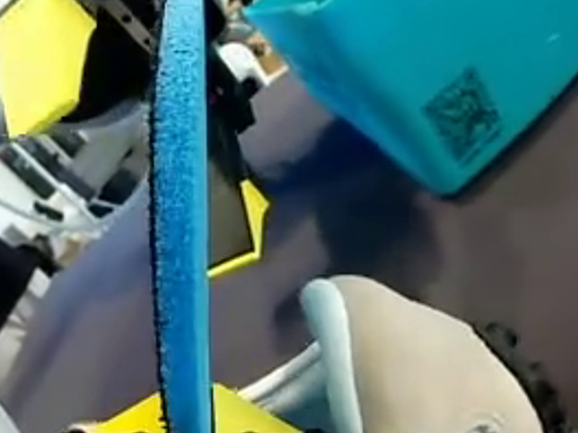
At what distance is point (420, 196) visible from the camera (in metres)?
0.30

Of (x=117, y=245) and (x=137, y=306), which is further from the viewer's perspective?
(x=117, y=245)

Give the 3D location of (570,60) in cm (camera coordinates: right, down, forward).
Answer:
(19.2, -10.0, 25.4)

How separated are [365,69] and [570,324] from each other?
161 millimetres

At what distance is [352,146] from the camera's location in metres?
0.42

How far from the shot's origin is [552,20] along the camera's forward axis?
0.24 m

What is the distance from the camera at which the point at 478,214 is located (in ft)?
0.83

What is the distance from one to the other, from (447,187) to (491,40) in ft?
0.31

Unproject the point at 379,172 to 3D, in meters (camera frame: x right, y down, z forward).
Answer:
(0.072, -0.034, 0.360)

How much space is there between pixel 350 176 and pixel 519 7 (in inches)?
7.81

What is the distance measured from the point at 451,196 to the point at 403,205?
1.52 inches

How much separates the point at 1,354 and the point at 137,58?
0.86m

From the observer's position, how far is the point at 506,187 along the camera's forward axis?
251mm

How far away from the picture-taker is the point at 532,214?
0.735 ft

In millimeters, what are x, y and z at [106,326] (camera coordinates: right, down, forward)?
(-212, 132, 505)

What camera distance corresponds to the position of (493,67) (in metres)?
0.25

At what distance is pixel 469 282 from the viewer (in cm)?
22.6

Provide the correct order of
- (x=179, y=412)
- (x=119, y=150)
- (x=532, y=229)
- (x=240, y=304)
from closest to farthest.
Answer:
(x=179, y=412)
(x=532, y=229)
(x=240, y=304)
(x=119, y=150)

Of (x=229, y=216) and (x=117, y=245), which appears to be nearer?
(x=229, y=216)

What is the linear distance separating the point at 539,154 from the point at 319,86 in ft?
0.81

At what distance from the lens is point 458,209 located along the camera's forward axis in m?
0.27

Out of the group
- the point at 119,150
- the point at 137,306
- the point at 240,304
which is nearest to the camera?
the point at 240,304

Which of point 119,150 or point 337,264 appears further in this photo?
point 119,150
